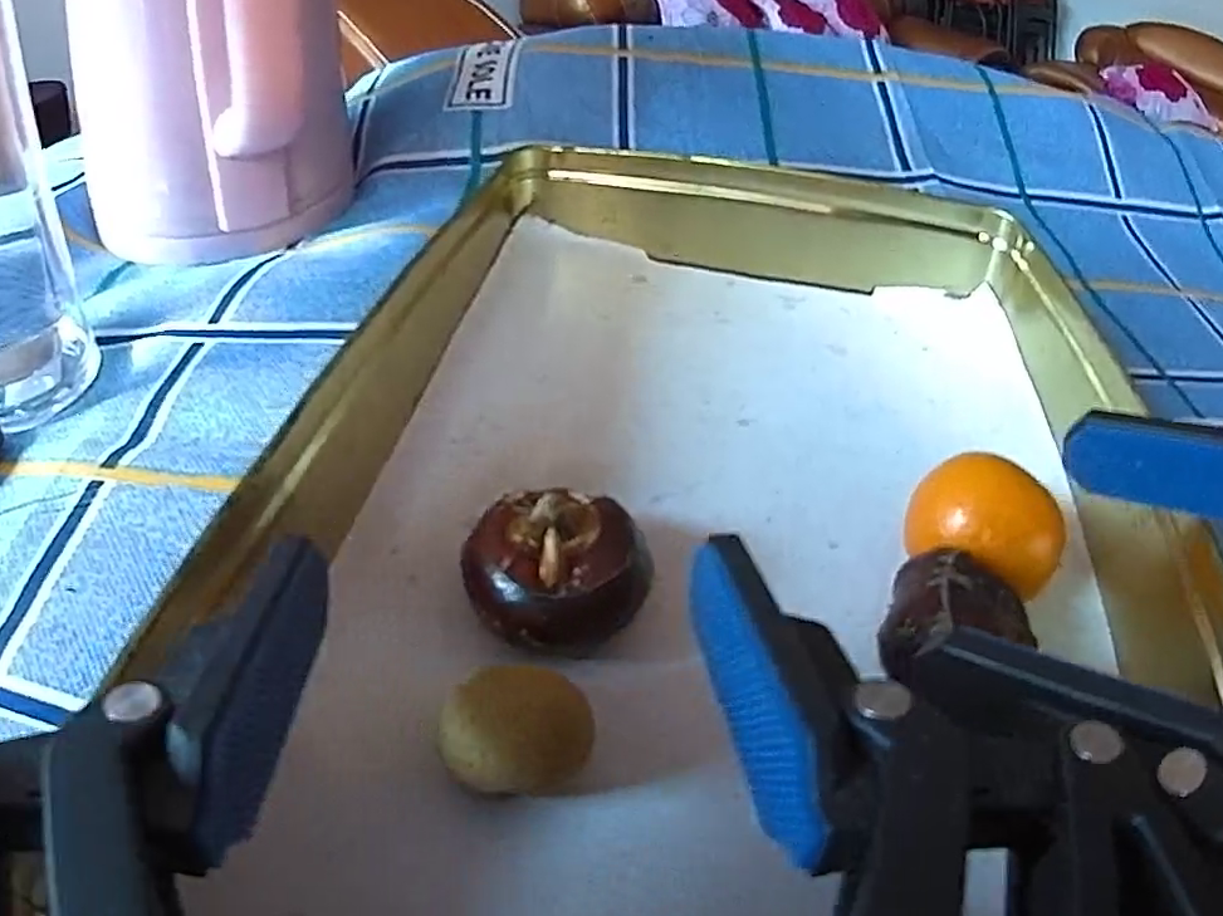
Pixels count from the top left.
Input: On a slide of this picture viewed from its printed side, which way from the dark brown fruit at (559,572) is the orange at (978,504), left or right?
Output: right
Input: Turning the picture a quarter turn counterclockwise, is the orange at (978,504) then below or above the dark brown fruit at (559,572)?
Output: above
